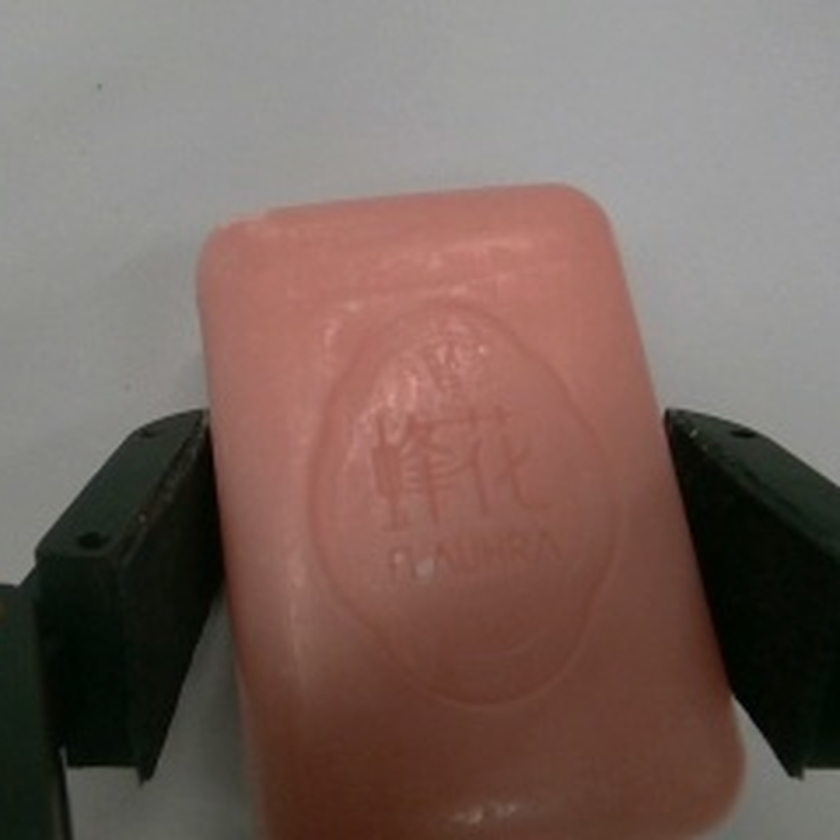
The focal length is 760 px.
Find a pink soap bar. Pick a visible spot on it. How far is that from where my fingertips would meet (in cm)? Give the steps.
Where the fingertips would meet: pixel (422, 470), depth ≈ 11.4 cm
Pink soap bar: pixel (484, 684), depth ≈ 7.5 cm
Ahead = object depth − fingertip depth = 7.5 − 11.4 = -3.9 cm
Right of the fingertips ≈ 0.3 cm
Down from the fingertips ≈ 1.9 cm
Straight-line distance = √(ahead² + right² + down²) = √((-3.9)² + 0.3² + 1.9²) = 4.3 cm
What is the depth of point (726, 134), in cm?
12.9
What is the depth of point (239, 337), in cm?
8.3
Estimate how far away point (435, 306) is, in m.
0.083
